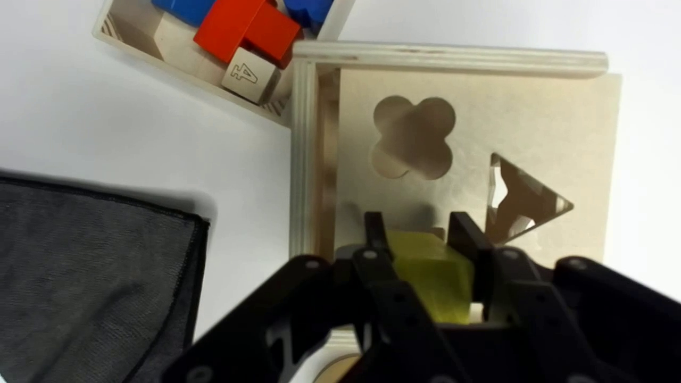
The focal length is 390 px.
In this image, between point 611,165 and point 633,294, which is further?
point 611,165

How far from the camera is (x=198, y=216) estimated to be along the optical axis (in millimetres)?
301

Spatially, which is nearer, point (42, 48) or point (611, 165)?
point (611, 165)

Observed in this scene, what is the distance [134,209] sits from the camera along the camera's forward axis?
308 millimetres

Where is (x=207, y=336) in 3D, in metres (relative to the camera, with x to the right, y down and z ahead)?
(-0.031, 0.033, 0.090)

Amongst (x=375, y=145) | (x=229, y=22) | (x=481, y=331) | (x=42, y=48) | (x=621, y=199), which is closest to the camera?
(x=481, y=331)

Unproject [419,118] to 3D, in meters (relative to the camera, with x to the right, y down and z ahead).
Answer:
(0.038, -0.037, 0.192)

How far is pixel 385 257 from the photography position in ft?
0.412

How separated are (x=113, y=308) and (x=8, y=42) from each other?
22.2 cm

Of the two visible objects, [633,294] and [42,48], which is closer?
[633,294]

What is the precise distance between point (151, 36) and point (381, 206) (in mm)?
235

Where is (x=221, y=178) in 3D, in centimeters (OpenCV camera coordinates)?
(-9.9, -1.2, 32.0)

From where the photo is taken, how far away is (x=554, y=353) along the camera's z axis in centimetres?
7.6

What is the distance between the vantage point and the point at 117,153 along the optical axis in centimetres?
31.5

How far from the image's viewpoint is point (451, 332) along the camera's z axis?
0.307 feet

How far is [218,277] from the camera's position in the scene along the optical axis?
0.329 metres

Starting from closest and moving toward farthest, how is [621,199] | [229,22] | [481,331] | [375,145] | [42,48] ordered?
[481,331] → [375,145] → [229,22] → [42,48] → [621,199]

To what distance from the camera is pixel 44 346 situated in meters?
0.322

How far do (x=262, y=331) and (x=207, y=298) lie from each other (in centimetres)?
26.5

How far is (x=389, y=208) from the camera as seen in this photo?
192mm

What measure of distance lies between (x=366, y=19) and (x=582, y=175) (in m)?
0.200

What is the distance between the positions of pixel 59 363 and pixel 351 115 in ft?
1.009

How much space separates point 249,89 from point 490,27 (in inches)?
7.76
